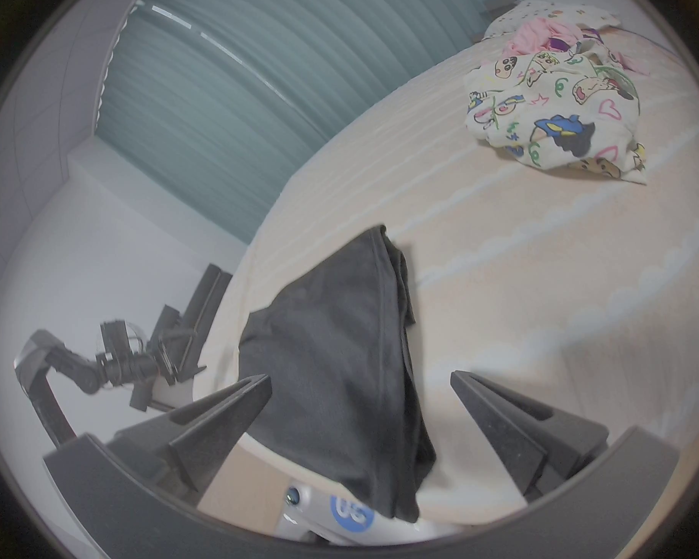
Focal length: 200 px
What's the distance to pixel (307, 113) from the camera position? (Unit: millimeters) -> 1189 millimeters
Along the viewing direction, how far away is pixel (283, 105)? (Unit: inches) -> 44.7 inches
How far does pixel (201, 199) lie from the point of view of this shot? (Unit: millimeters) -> 1795 millimeters
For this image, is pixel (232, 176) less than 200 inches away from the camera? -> Yes
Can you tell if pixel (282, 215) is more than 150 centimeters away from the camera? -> No
